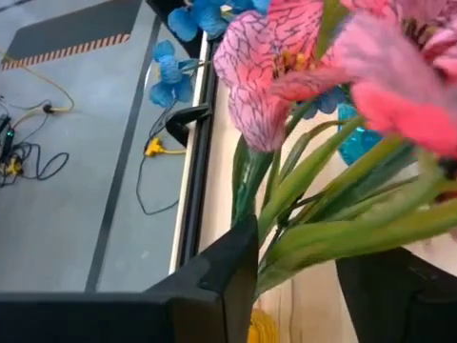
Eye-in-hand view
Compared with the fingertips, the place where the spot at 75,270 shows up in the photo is lower.
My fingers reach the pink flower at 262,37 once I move 0.5in to the left, 2.5in up and 0.2in forward.
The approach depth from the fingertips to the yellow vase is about 6.1in.
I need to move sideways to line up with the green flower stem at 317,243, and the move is 0.2in to the right.
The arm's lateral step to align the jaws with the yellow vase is 0.5in to the left.
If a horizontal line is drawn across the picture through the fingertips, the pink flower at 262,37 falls above it.
